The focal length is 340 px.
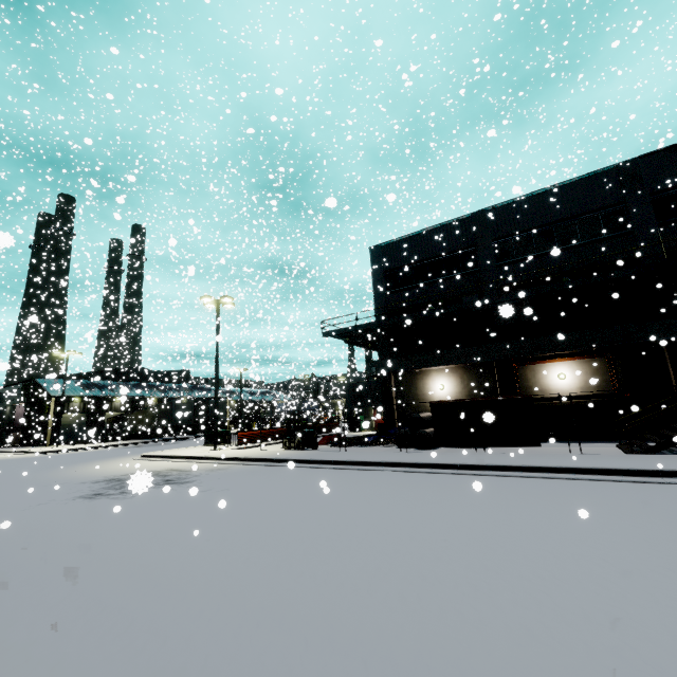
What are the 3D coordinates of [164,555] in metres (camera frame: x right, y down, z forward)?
(-2.86, 3.57, 5.55)

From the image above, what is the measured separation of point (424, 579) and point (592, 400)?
19.3m

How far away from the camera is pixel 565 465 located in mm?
9672

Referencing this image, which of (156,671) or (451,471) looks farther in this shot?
(451,471)

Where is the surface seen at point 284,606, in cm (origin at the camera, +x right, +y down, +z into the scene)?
(-62, 307, 387)

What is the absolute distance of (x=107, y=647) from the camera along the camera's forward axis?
3340 millimetres

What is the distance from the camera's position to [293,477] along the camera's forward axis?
1192 centimetres

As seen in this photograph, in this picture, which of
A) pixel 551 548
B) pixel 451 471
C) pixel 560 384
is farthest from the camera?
pixel 560 384

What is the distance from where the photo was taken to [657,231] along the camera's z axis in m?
18.0

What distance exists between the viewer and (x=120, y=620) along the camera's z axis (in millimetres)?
3781

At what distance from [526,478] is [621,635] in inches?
286

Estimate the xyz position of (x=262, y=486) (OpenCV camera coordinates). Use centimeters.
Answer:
(-241, 469, 1077)

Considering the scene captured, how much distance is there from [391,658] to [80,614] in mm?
3667

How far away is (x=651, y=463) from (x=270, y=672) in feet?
37.3

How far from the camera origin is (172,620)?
3740 mm

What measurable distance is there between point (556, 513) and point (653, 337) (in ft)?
22.1

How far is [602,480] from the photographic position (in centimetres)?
887

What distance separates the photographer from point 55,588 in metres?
4.65

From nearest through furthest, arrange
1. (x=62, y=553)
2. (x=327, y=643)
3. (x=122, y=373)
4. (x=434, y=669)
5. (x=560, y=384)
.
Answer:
(x=434, y=669) → (x=327, y=643) → (x=62, y=553) → (x=560, y=384) → (x=122, y=373)

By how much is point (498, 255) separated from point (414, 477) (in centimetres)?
1748

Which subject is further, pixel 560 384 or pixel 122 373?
pixel 122 373

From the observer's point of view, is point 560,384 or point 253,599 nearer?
point 253,599

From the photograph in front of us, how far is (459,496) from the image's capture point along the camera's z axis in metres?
8.16
